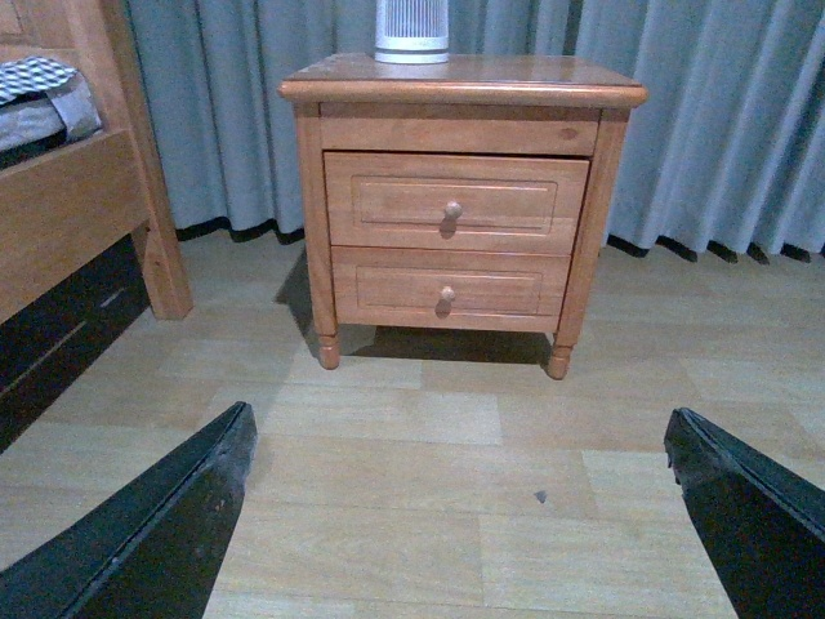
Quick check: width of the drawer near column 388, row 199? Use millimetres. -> 135 mm
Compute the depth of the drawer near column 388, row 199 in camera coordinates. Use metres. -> 0.735 m
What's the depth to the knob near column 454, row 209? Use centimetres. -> 73.0 cm
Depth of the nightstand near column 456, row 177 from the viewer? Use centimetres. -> 71.3 cm
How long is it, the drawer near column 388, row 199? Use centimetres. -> 35.7 cm
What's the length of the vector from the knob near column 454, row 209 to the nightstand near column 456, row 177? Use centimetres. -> 4.5 cm
